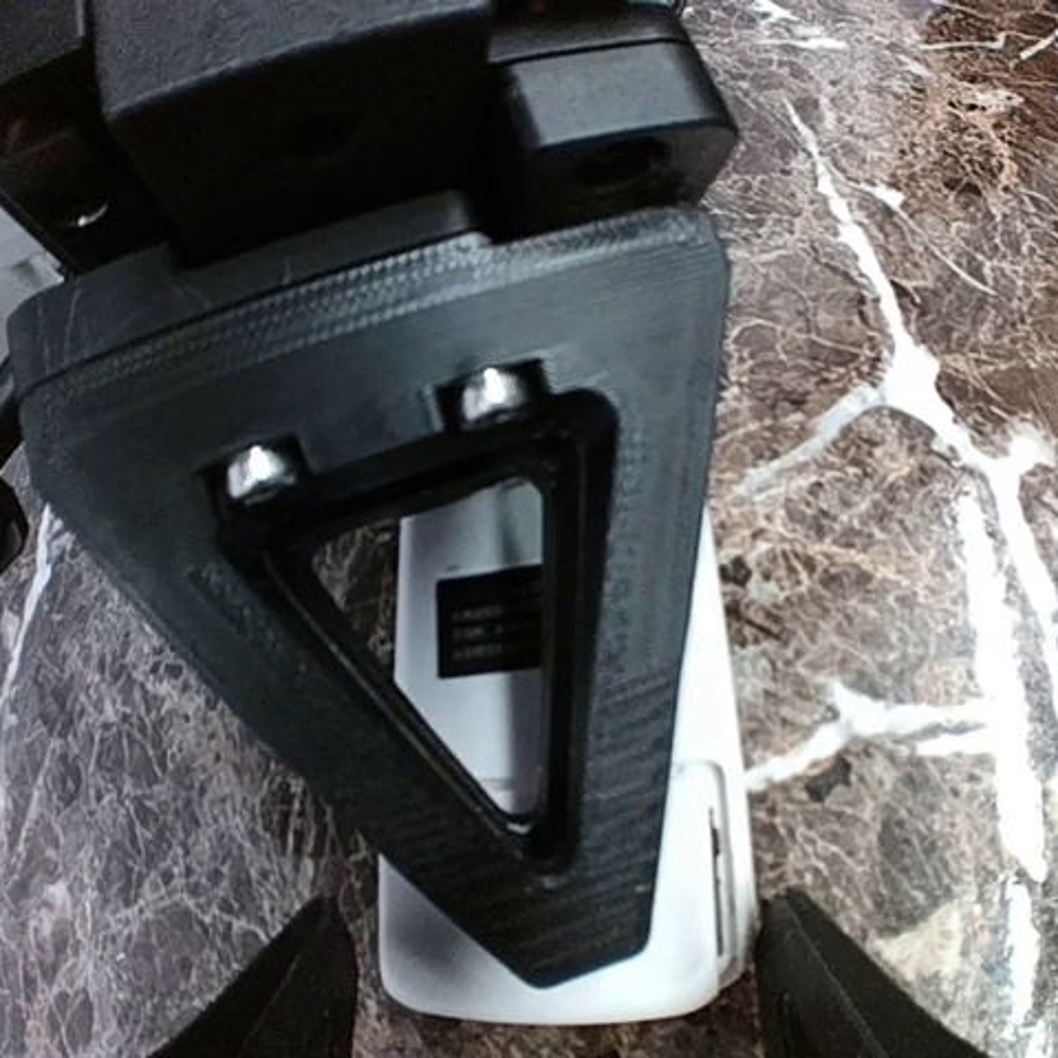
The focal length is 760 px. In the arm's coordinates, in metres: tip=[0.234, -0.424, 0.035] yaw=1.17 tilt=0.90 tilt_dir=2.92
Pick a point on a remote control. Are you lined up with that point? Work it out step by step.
Remote control: at (679, 882)
Where the gripper would land, going straight down: (557, 933)
Offset right in the image ≈ 0.017 m
Offset up in the image ≈ 0.007 m
Image right, in the arm's axes = (cos(yaw), sin(yaw)) = (cos(1.17), sin(1.17)) = (0.390, 0.921)
Image up, in the arm's axes = (-sin(yaw), cos(yaw)) = (-0.921, 0.390)
Move = offset right · image right + offset up · image up = 0.017 · (0.390, 0.921) + 0.007 · (-0.921, 0.390) = (0.000, 0.018) m
Goal = tip + move = (0.234, -0.424) + (0.000, 0.018) = (0.234, -0.406) m
Length of the move = √(0.000² + 0.018²) = 0.018 m
Lined up (within 0.02 m)? 0.018 < 0.02, so yes
